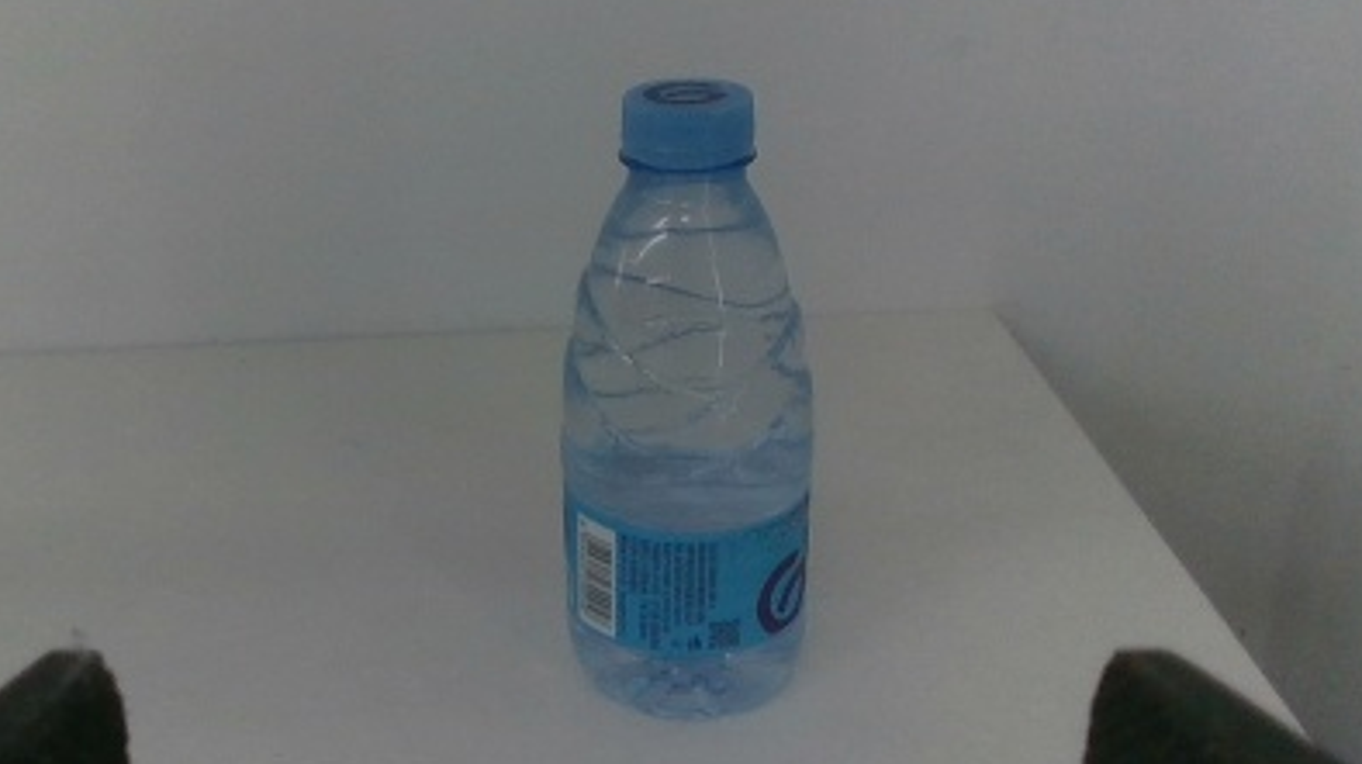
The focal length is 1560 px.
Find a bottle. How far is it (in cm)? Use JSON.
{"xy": [686, 420], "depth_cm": 39.0}
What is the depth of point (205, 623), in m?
0.474
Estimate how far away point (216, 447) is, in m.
0.574
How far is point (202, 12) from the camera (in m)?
0.594
